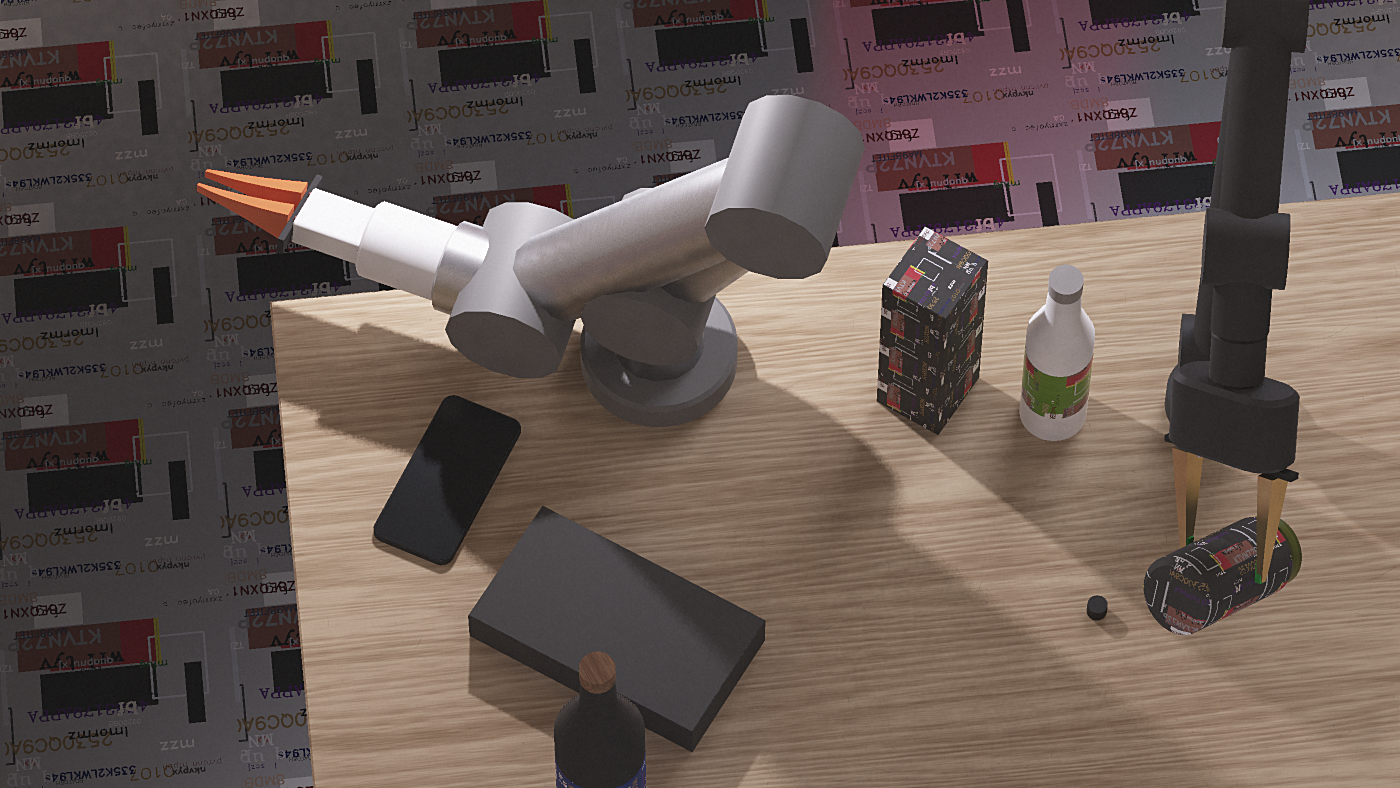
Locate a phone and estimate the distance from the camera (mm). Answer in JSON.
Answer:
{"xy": [447, 480], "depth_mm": 5424}

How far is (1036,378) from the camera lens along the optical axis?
5.371 meters

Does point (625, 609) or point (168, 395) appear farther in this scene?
point (168, 395)

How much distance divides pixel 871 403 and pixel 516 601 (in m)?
0.384

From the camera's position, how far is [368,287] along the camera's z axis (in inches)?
260.53

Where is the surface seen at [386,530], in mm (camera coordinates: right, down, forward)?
(-276, 120, 5400)

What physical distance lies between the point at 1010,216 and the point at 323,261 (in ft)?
2.451

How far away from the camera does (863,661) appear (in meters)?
5.345

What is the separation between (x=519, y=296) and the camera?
5347 millimetres

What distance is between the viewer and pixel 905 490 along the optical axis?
5.429 meters

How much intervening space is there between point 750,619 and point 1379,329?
649mm

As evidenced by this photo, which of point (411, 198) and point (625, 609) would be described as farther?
point (411, 198)

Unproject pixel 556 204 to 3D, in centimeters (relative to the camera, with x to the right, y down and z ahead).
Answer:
(-15.6, -20.6, 666.9)

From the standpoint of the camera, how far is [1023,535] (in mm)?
5406

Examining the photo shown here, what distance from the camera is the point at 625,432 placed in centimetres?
545.8

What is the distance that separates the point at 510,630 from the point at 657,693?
142mm

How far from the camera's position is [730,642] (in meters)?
5.309

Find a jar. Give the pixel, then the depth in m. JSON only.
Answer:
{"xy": [1217, 576], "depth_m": 4.942}
